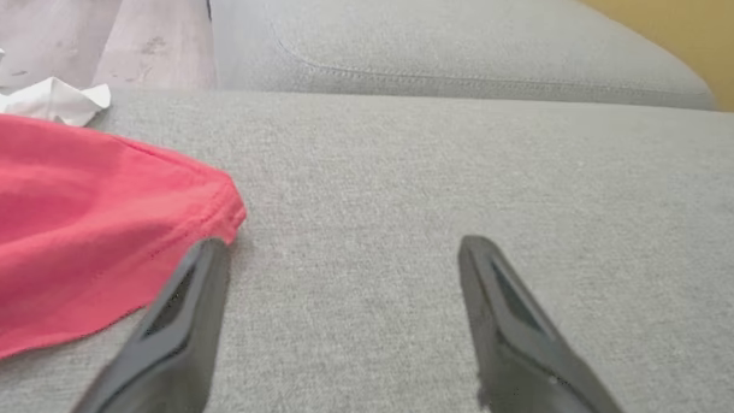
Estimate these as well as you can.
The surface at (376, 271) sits 23 cm from the camera.
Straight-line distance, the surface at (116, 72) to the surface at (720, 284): 130 cm.
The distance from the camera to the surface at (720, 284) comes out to 25 cm.
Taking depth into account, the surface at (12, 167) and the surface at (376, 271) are 13 cm apart.
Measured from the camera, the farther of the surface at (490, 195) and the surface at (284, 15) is the surface at (284, 15).
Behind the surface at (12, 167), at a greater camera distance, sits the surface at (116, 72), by 110 cm.
